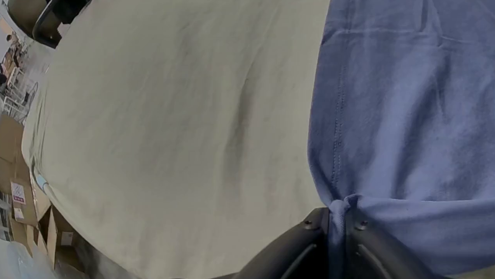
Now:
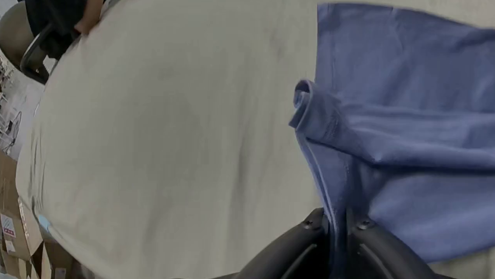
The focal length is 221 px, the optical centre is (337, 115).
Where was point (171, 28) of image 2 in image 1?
out of view
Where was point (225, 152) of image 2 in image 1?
[228, 90]
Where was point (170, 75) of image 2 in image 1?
[178, 16]
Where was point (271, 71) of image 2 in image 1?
[289, 5]
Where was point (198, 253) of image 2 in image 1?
[184, 210]
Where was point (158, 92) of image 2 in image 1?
[163, 33]
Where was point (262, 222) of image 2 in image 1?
[263, 174]
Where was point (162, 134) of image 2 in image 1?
[162, 75]
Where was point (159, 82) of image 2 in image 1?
[166, 24]
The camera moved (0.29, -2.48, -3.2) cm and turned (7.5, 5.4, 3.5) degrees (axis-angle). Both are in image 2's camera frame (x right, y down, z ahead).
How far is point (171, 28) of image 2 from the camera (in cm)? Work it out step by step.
In image 1: out of view, so can't triangulate
Depth by eye: about 25.6 cm
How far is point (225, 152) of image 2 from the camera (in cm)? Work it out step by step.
In image 1: (228, 90)
Lens distortion: too large to triangulate
Depth by eye: about 16.8 cm
